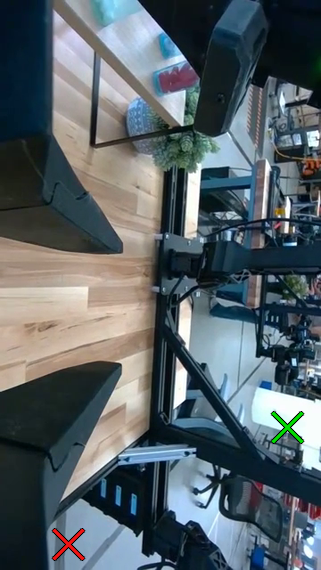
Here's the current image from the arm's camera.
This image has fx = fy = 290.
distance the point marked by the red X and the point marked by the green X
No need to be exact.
3.5 m

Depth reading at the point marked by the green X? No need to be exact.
4.2 m

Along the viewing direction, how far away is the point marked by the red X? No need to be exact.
1.7 m

